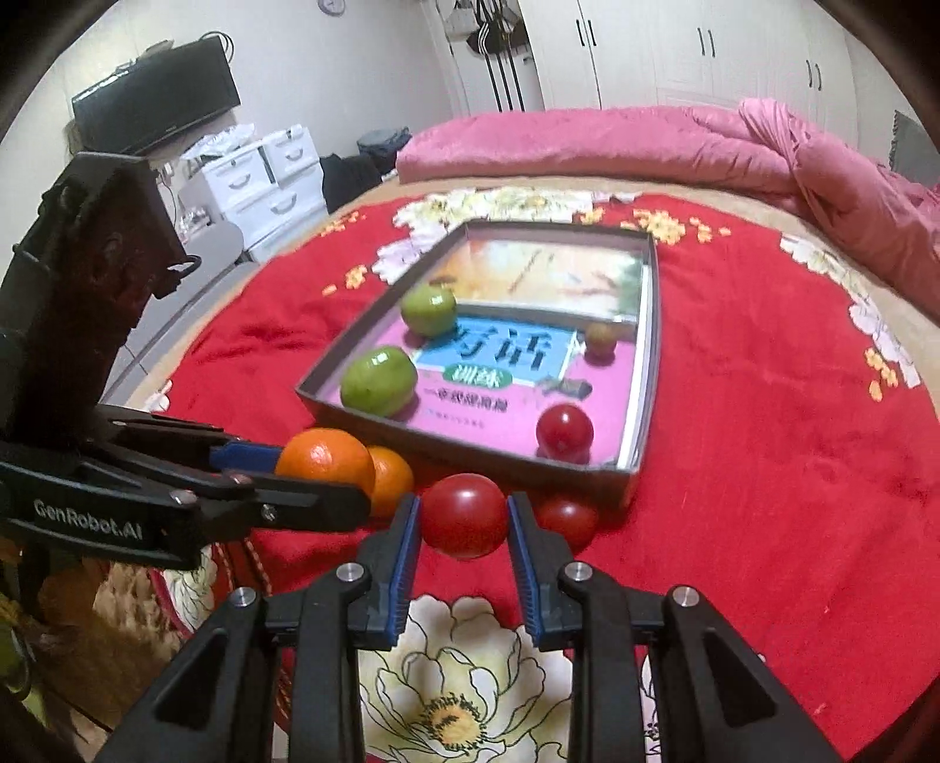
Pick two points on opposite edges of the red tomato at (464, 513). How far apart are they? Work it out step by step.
True size ~ 2.8 cm
Opposite edges: (464, 473), (464, 559)
Apparent size = 559 - 473 = 86 px
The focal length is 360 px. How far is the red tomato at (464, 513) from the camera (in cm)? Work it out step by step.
Distance = focal length * true size / apparent size = 360 * 2.8 / 86 = 11.7 cm
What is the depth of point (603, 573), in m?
0.075
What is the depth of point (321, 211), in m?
1.376
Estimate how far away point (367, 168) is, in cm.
143.3
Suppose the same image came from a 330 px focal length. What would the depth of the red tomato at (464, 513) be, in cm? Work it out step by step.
Distance = focal length * true size / apparent size = 330 * 2.8 / 86 = 10.7 cm
